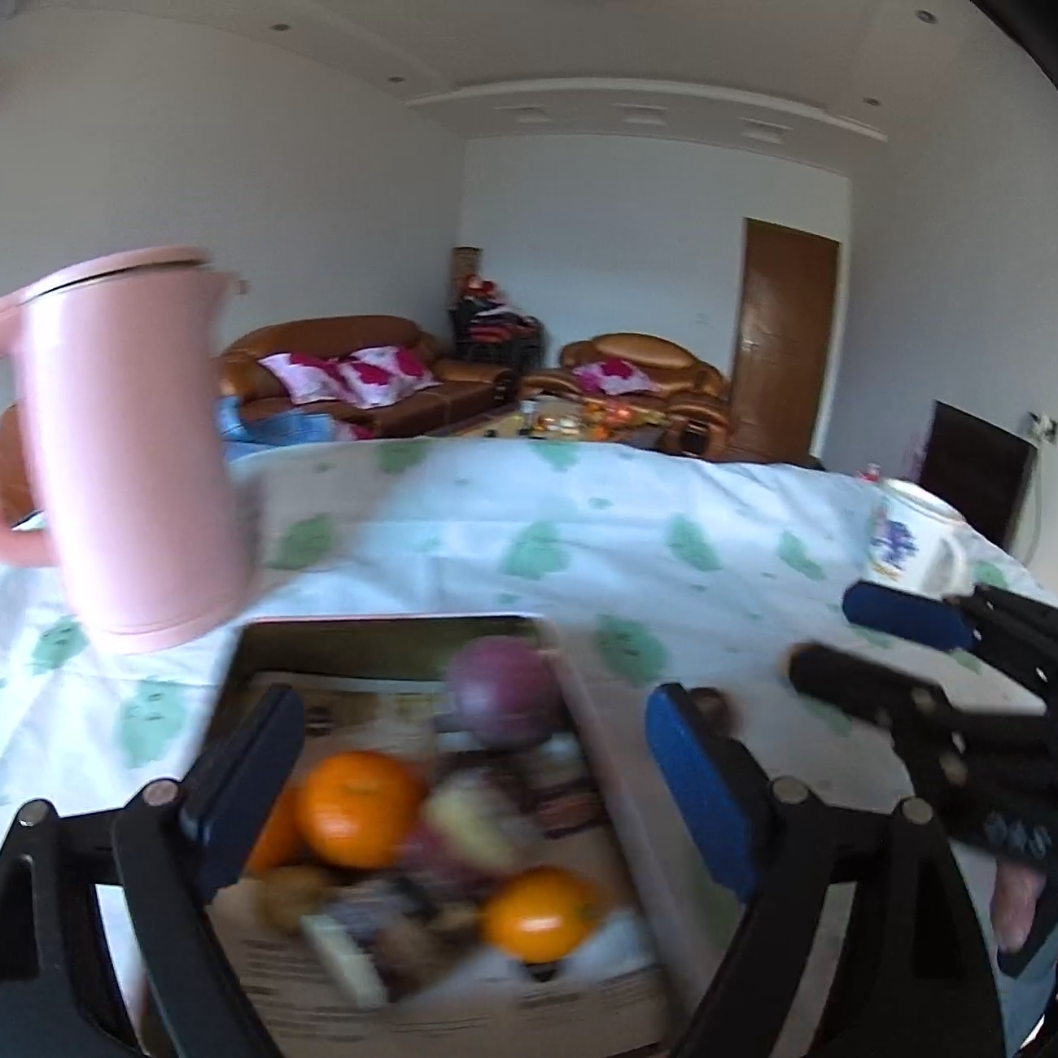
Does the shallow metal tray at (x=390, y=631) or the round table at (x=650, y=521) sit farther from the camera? The round table.
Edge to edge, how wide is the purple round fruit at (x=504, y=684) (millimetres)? 46 millimetres.
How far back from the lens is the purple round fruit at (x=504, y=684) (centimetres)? 19 centimetres.
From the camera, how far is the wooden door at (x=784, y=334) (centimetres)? 329 centimetres.
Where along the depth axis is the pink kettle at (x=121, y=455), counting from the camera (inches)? 8 inches.
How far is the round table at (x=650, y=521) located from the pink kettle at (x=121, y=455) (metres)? 0.40 metres.
